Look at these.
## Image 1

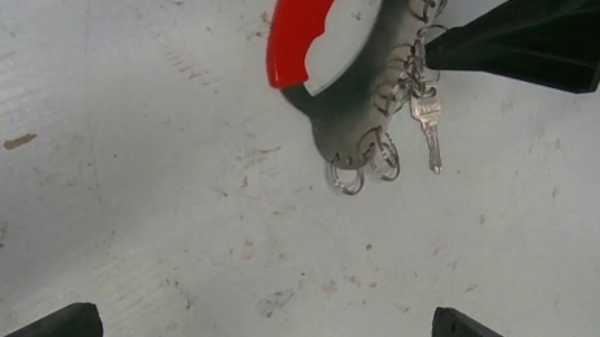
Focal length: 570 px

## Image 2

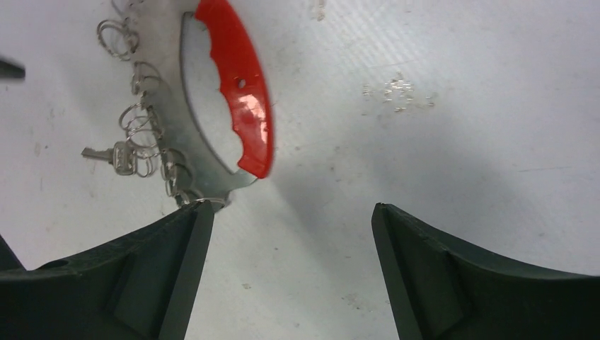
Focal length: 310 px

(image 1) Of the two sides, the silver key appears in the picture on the right.
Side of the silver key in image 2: left.
